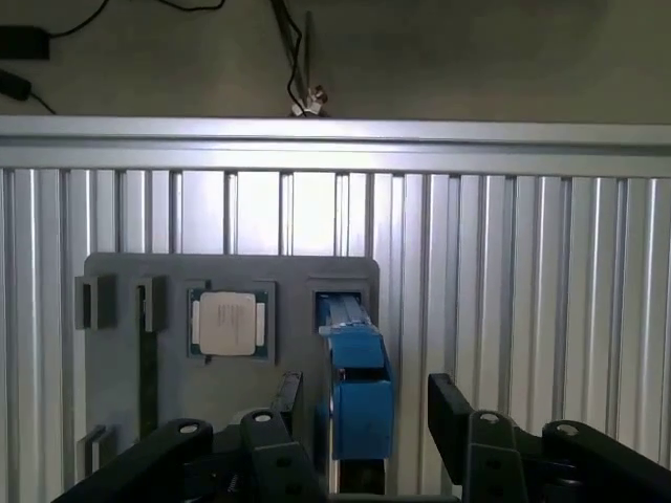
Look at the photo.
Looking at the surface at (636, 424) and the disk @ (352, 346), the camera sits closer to the disk @ (352, 346).
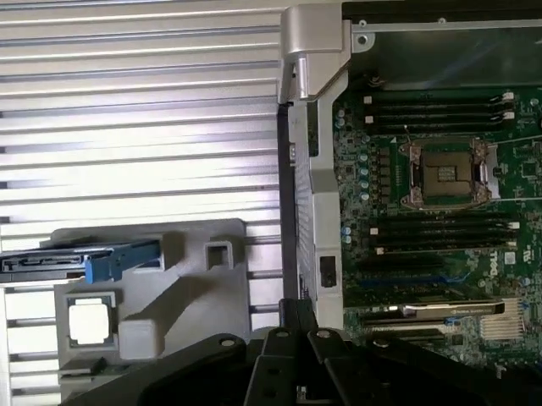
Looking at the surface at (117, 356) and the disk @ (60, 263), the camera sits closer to the disk @ (60, 263).
